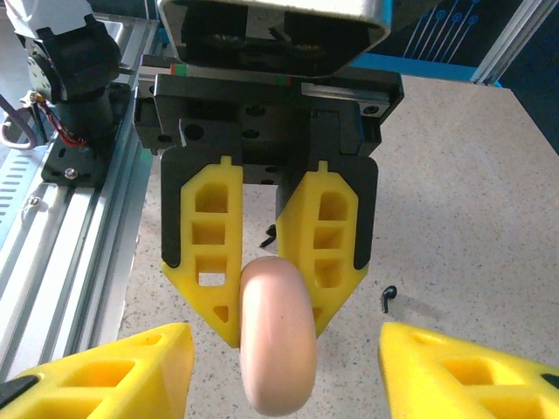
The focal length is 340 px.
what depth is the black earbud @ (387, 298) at 39.3 cm.
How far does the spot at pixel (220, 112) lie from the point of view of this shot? 11.6 cm.
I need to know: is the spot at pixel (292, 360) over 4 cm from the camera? Yes.
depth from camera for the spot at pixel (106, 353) 7.2 cm.
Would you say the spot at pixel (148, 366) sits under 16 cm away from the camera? Yes.
